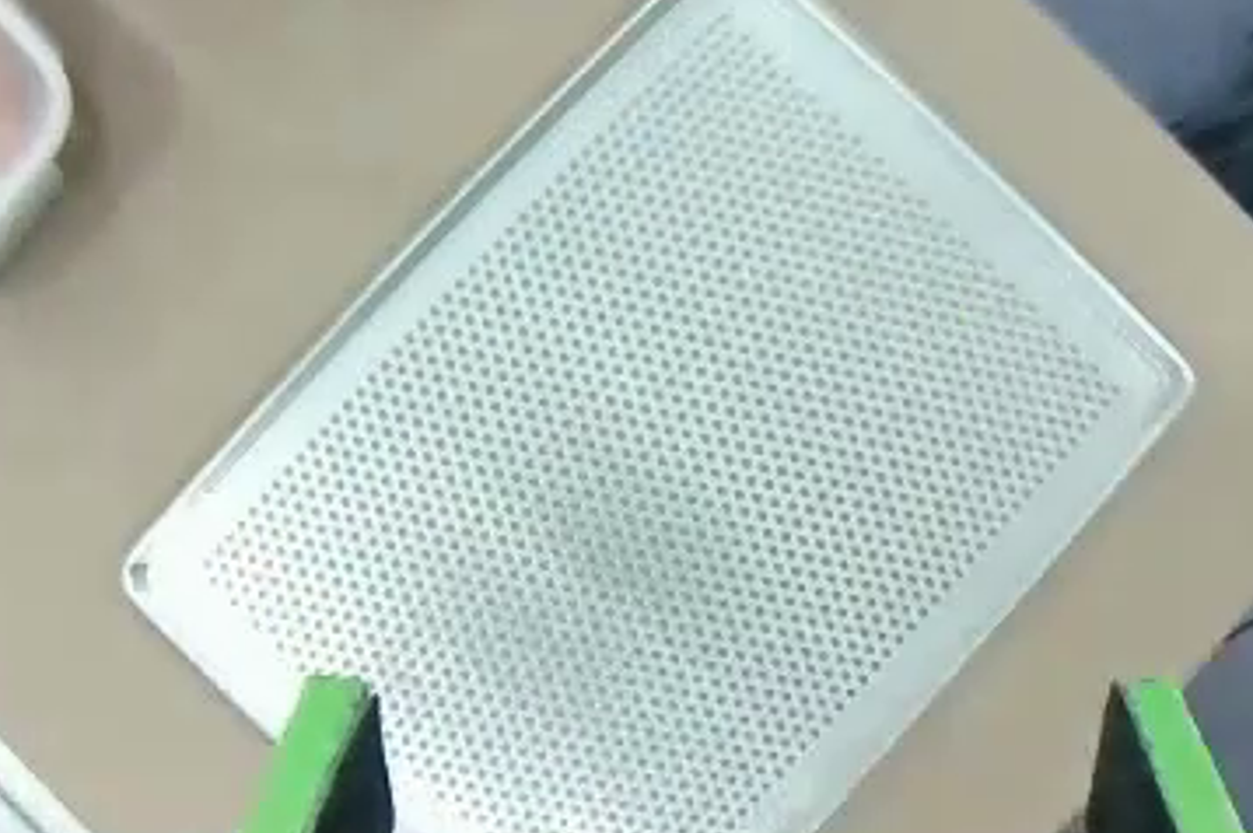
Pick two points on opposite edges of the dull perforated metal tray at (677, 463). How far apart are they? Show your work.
True size ≈ 30.6 cm
Edges: (413, 246), (913, 716)
Size in the image = √((913 − 413)² + (716 − 246)²) = 686 px
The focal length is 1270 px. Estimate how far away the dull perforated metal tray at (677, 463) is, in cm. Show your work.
Depth = focal length × true size / size in the image = 1270 × 30.6 / 686 = 56.7 cm
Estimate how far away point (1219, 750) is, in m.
1.465
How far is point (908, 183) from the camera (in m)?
0.572
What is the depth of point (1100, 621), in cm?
56.8
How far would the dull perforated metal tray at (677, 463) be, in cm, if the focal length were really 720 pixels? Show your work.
Depth = focal length × true size / size in the image = 720 × 30.6 / 686 = 32.1 cm
